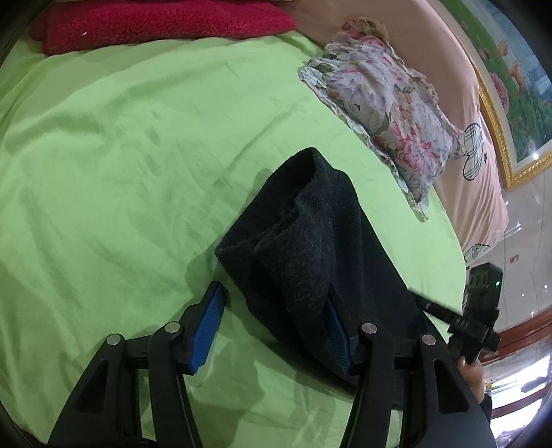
How much distance lies between the spot at pixel (286, 254) and the green sheet at (121, 155), point to point? Measure in centimeters.
Answer: ~10.8 centimeters
Estimate the distance between the camera and the green sheet at (121, 155). Measure in centimeters.
Answer: ~9.5 centimeters
Estimate the real-world distance between the spot at pixel (229, 205) and the spot at pixel (454, 210). Measure in centimeters.
Answer: ~83.5 centimeters
How far is the spot at pixel (124, 374) away from the spot at pixel (374, 161)? Measure in centimeters.
Answer: ~43.7 centimeters
What is the Euclidean distance between the spot at pixel (196, 112) and the spot at pixel (104, 248)? Measure in centimeters.
Answer: ~11.8 centimeters
Tell me the distance from the viewpoint to the spot at pixel (454, 210). Measure in centimeters.
Answer: ~57.4 centimeters
